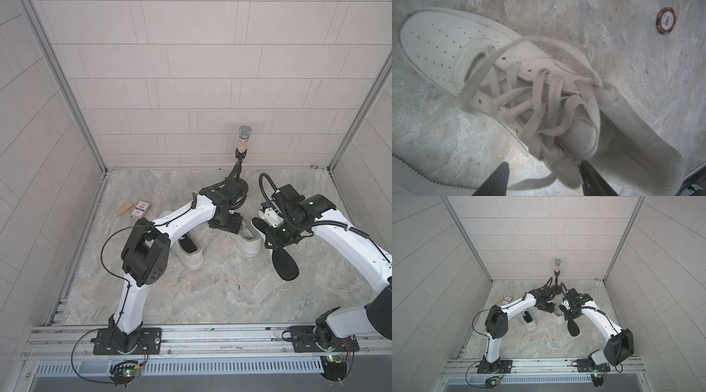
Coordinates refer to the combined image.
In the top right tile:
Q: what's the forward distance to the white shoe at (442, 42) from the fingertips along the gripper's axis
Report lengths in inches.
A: 3 in
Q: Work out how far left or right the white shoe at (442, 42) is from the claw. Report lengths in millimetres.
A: left 106 mm
